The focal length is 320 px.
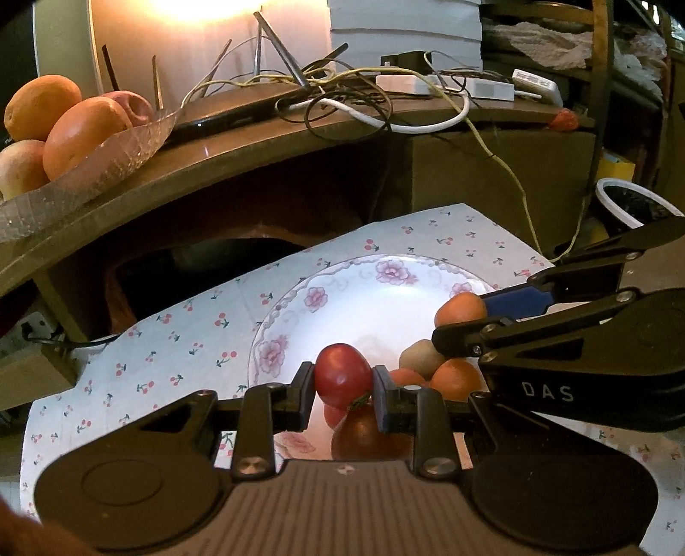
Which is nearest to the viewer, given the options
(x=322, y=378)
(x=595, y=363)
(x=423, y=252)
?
(x=595, y=363)

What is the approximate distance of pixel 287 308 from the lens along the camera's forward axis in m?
0.227

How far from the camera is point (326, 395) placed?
0.459 ft

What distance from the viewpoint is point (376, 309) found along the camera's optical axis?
0.244m

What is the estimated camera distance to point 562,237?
488mm

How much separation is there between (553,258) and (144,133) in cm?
56.2

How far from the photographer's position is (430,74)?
1.228 ft

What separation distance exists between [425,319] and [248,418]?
0.176m

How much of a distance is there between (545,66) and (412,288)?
609 millimetres

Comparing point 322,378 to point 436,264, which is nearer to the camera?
point 322,378

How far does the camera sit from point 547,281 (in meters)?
0.141

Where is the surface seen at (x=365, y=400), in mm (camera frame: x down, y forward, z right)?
(48, 142, 9)

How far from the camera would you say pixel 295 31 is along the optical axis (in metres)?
0.441

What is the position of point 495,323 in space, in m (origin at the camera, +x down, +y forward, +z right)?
(0.012, 0.128, 0.065)

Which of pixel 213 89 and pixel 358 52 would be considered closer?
pixel 213 89

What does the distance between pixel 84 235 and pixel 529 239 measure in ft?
1.881

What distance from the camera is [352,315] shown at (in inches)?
9.46

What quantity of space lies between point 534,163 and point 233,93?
1.433 ft

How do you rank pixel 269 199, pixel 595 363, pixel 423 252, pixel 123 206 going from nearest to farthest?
pixel 595 363
pixel 123 206
pixel 423 252
pixel 269 199

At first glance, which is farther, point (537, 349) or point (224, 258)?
point (224, 258)

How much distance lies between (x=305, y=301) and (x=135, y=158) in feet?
0.607

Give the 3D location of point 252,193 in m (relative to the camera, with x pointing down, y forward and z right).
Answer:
(-0.116, 0.337, -0.105)

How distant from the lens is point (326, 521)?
4.5 cm
